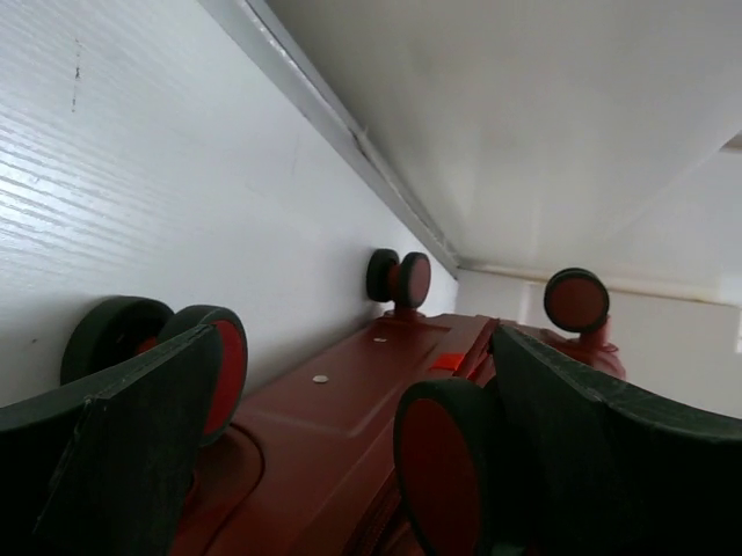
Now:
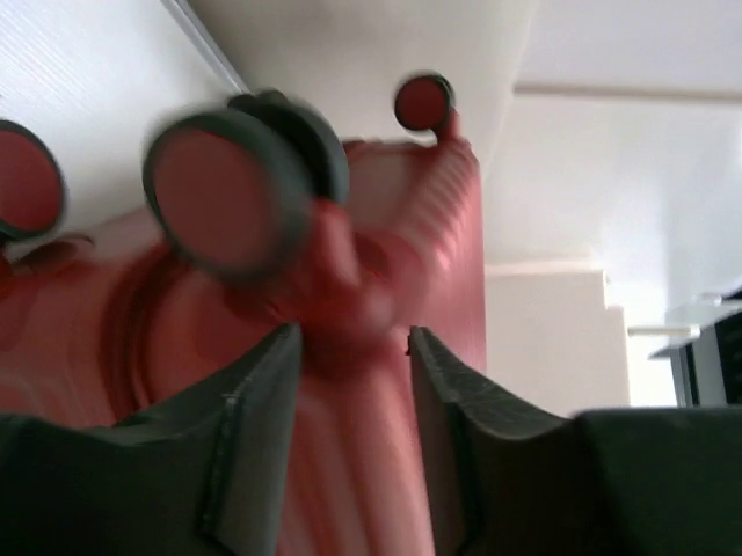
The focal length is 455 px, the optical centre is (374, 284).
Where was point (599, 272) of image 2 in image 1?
[738, 309]
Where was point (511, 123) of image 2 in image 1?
[700, 177]
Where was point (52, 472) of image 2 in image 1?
on the gripper
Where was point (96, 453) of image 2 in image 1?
on the gripper
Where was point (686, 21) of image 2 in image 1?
out of view
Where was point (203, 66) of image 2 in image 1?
[313, 136]
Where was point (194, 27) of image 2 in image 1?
[304, 79]
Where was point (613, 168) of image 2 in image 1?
out of view
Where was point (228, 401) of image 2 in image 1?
on the gripper
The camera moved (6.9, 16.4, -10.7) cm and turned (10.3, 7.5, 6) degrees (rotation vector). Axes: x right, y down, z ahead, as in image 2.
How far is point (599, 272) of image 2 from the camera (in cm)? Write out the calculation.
In image 1: (738, 309)
Lens distortion: small
Without the rotation = (738, 309) rotated by (-10.3, -7.5, -6) degrees = (659, 354)
Disparity in y = 354 - 272 = 82 px
Pixels from centre = 354 - 284 = 70 px
Depth = (focal length · move down - pixels from centre · move ahead) / disparity = (455 · 16.4 - 70 · (-10.7)) / 82 = (7462 - (-749)) / 82 = 8211 / 82 = 100.1 cm
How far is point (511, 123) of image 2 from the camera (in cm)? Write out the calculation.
In image 1: (700, 177)
Lens distortion: small
Without the rotation = (700, 177) rotated by (-10.3, -7.5, -6) degrees = (602, 239)
Disparity in y = 239 - 123 = 116 px
Pixels from centre = 239 - 284 = -45 px
Depth = (focal length · move down - pixels from centre · move ahead) / disparity = (455 · 16.4 - (-45) · (-10.7)) / 116 = (7462 - 481.5) / 116 = 6980.5 / 116 = 60.2 cm
